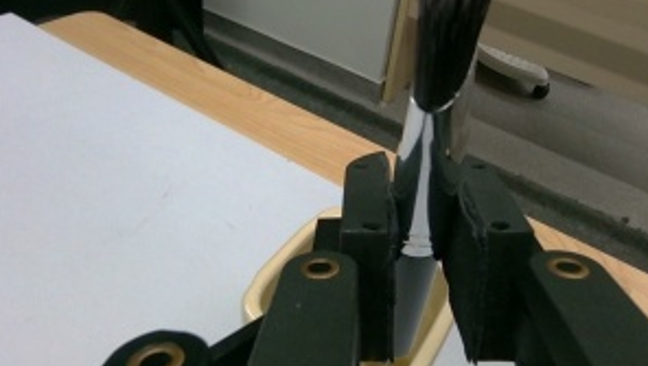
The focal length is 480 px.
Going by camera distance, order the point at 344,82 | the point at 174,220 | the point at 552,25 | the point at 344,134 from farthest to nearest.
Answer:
the point at 344,82 > the point at 552,25 > the point at 344,134 > the point at 174,220

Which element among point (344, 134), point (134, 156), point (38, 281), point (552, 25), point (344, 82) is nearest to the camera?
point (38, 281)

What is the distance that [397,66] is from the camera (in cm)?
155.4

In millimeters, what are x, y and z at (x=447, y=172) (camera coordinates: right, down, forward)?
(23, -2, 88)

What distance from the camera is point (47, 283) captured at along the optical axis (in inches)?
12.73

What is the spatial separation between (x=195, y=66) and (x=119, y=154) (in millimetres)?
190

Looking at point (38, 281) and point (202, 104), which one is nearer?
point (38, 281)

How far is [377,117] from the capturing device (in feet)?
5.199

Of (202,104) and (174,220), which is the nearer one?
(174,220)

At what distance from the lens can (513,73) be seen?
5.624 feet

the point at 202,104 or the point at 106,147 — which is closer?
the point at 106,147

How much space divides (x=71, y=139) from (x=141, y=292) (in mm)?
179

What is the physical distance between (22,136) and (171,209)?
157mm

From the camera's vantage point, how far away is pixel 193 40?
1.588 metres

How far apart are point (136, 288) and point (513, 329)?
295mm

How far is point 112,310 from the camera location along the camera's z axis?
1.024 ft

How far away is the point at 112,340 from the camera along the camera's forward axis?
298 millimetres

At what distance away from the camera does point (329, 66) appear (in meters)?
1.665

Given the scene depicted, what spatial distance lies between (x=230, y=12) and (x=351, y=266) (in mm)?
1867

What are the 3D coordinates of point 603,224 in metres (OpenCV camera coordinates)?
(0.809, 0.122, 1.304)

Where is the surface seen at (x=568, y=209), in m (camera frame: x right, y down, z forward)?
(0.721, 0.078, 1.340)

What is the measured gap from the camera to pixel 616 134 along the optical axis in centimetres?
164.2

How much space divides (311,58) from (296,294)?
1.684 m
